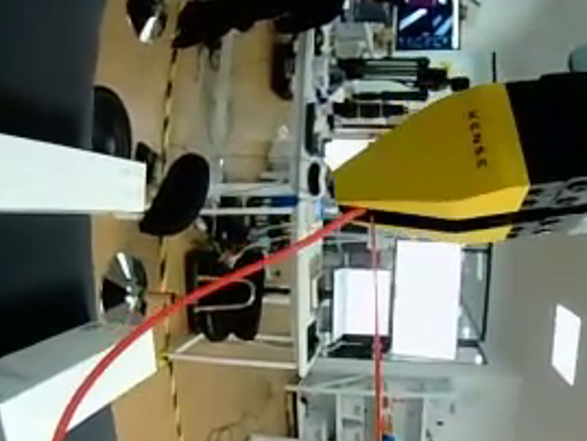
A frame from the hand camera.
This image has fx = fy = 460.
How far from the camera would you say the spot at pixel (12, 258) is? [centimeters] ~46.6 centimeters
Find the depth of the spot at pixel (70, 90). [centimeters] ~55.6 centimeters
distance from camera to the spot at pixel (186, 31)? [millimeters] ~1692 millimeters
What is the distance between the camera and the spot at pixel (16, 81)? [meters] ~0.455 meters
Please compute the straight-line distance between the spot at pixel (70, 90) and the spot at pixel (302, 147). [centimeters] ~149.0 centimeters
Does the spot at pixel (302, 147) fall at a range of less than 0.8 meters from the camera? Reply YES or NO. NO
